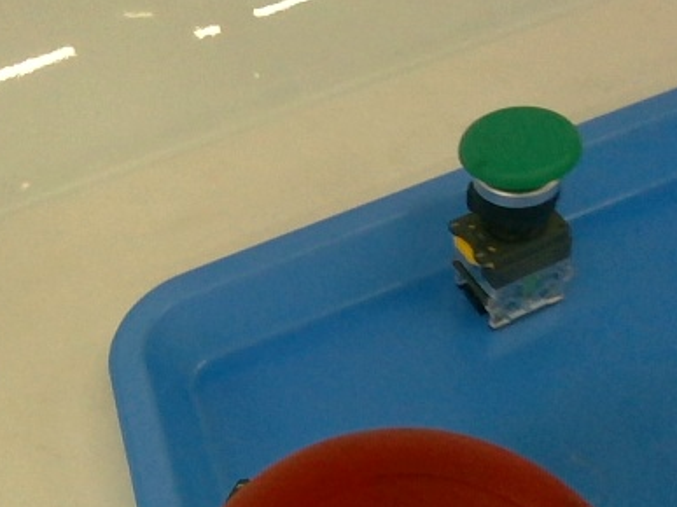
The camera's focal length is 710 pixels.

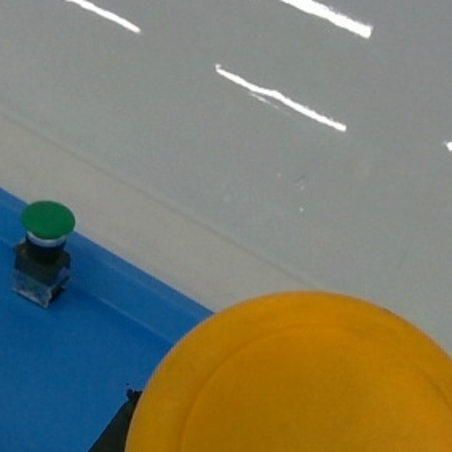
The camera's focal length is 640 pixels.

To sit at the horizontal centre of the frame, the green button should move right.
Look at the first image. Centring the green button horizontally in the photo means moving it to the left.
